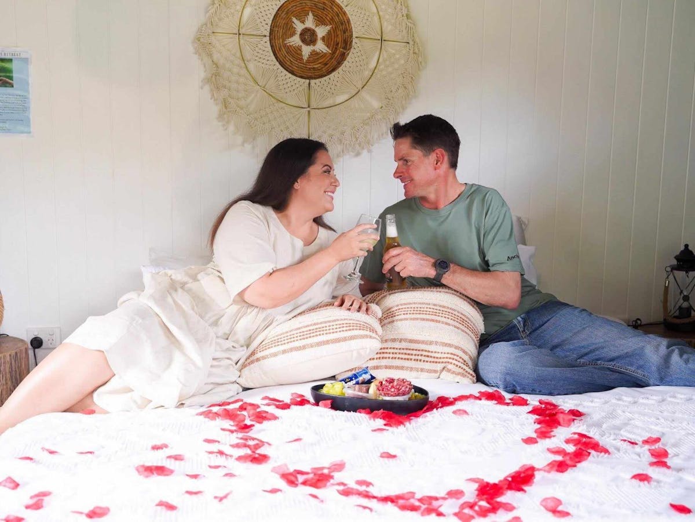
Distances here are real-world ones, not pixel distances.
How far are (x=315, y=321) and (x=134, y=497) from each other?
3.11 feet

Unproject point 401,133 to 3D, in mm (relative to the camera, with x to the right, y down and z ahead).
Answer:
(202, -475, 2619)

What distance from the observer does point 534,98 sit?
322 centimetres

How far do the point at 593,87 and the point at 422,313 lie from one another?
1708 mm

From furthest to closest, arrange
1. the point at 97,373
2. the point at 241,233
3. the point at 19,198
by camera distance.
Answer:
the point at 19,198 > the point at 241,233 > the point at 97,373

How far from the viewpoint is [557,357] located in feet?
7.04

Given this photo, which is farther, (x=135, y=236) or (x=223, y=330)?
(x=135, y=236)

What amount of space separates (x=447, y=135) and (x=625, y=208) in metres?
1.26

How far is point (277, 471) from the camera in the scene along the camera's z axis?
4.43ft

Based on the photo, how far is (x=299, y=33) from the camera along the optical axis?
301 centimetres

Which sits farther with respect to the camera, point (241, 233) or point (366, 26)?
point (366, 26)

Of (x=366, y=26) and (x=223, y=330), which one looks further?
(x=366, y=26)

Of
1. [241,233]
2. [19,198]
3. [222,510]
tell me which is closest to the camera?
[222,510]

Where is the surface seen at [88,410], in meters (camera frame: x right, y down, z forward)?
(-0.66, 0.38, 1.80)

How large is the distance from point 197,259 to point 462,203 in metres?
1.07

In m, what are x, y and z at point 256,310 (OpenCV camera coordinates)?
(-0.28, 0.15, 2.18)

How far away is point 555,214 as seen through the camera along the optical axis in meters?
3.29

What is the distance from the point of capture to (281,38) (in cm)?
300

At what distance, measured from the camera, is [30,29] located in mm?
2850

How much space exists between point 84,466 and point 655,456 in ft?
3.79

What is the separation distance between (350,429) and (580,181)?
2.14 metres

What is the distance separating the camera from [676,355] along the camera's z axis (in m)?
2.07

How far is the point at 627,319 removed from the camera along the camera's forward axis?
3404 mm
